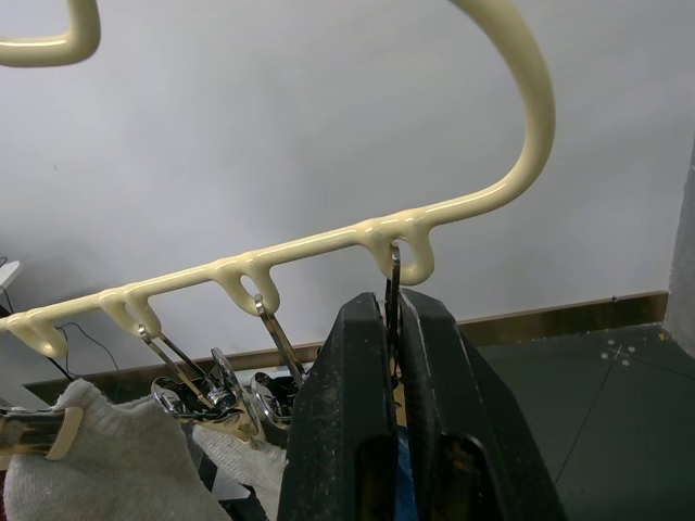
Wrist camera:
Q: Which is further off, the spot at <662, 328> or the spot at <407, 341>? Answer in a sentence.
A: It would be the spot at <662, 328>.
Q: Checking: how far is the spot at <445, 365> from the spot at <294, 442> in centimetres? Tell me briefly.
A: About 2.7cm apart.
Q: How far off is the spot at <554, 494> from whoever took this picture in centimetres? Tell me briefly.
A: 5.8cm, roughly.
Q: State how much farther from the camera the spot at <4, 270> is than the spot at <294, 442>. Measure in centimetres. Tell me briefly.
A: Close to 83.8cm.
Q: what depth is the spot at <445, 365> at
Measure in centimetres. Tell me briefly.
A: Maybe 7.1cm.
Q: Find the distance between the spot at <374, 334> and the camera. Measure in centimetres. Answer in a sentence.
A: Its depth is about 7.8cm.
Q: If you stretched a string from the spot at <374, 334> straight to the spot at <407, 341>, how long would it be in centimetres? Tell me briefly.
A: Estimated: 1.0cm.
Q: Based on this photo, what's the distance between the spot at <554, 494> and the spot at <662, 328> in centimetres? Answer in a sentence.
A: It's about 119.6cm.
